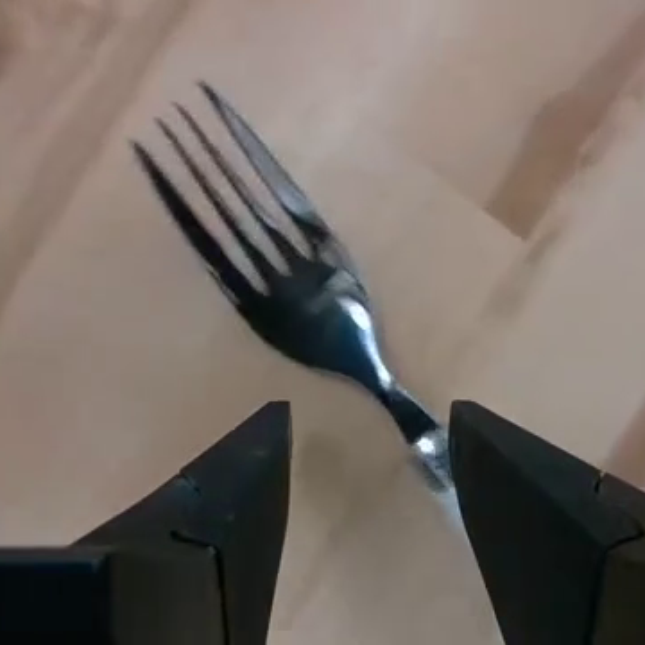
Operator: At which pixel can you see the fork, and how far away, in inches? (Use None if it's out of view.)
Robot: (285, 269), 4 inches
